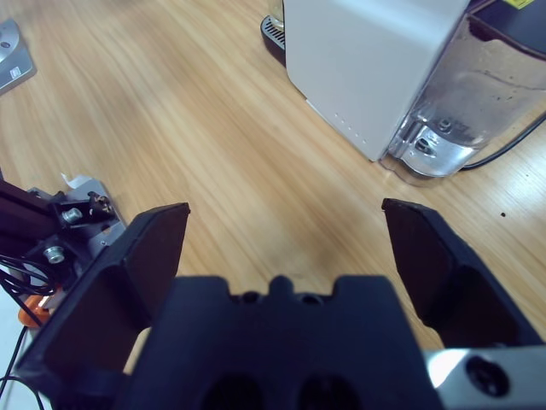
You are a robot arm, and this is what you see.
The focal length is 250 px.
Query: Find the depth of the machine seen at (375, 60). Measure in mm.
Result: About 210 mm
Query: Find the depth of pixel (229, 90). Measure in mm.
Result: About 350 mm
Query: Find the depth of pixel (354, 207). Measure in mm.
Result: About 284 mm
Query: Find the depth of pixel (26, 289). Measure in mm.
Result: About 230 mm
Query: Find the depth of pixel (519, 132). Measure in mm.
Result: About 306 mm
